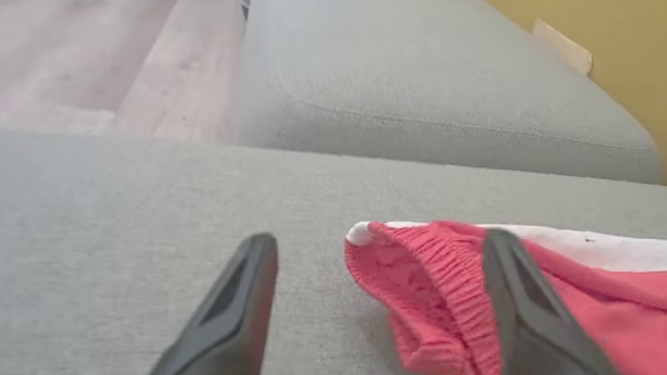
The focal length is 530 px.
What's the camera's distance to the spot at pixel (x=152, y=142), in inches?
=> Its depth is about 15.5 inches.
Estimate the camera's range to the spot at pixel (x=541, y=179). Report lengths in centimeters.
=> The camera is 43.6 centimeters from the spot at pixel (x=541, y=179).
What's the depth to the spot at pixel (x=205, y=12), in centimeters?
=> It's 198.2 centimeters away.
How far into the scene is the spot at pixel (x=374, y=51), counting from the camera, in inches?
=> Looks like 27.3 inches.
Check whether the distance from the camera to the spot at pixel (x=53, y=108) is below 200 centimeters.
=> Yes.
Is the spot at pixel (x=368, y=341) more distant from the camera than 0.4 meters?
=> No.
